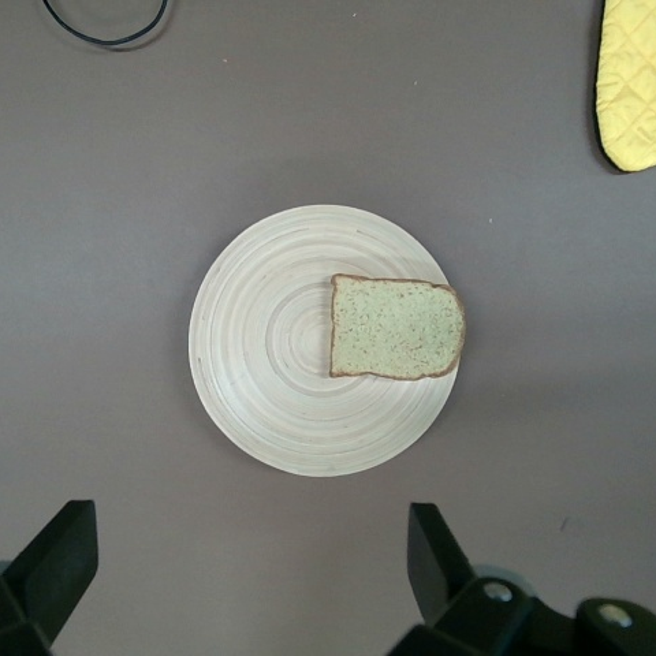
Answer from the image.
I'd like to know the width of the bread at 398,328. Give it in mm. 142 mm
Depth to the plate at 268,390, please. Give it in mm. 613 mm
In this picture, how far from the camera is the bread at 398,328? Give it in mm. 581 mm
